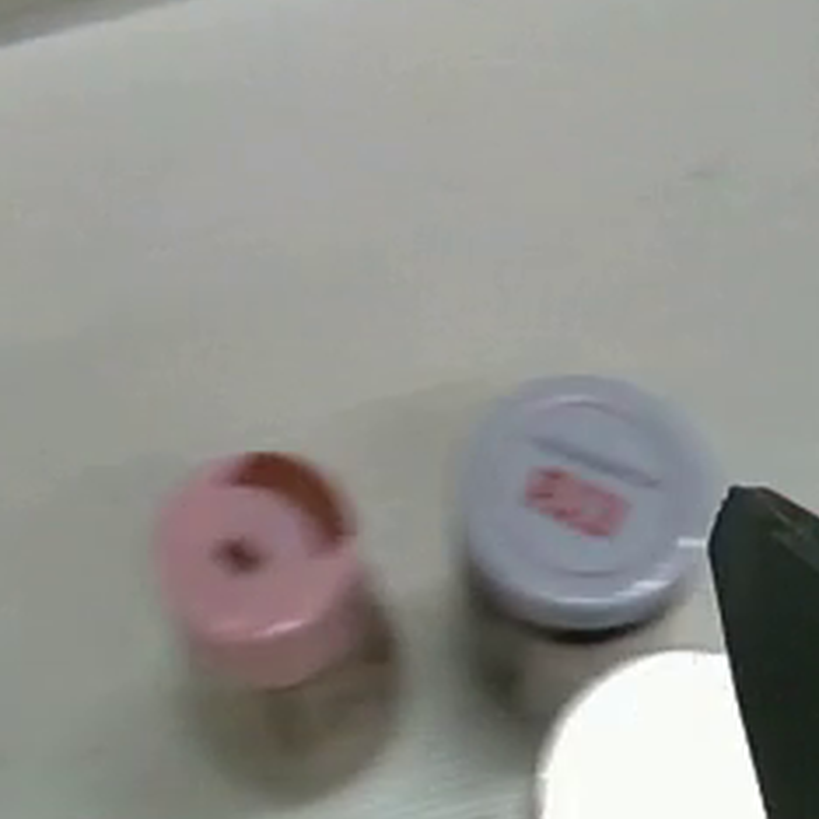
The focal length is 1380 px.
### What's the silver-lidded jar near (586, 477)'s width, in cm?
~5.6 centimetres.

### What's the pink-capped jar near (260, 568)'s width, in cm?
~4.2 centimetres.

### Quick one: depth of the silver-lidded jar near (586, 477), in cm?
~32.5 centimetres.

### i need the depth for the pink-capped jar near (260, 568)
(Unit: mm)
~306 millimetres.

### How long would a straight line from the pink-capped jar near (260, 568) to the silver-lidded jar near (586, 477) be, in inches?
~3.1 inches.

